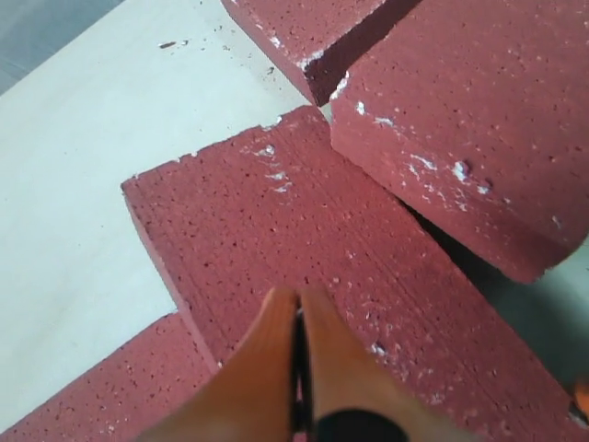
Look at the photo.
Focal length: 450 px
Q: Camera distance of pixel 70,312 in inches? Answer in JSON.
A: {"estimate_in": 11.9}
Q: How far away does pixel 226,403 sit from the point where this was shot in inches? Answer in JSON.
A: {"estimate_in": 2.6}
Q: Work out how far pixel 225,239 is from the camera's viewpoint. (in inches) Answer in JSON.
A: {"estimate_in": 8.0}
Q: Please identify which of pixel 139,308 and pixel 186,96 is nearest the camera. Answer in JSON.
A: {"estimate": "pixel 139,308"}
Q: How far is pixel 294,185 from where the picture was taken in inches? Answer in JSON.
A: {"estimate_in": 8.7}
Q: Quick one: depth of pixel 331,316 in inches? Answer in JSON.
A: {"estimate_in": 3.8}
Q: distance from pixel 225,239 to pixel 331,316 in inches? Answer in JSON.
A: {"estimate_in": 4.4}
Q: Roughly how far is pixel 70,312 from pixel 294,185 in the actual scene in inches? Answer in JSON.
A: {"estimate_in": 7.4}
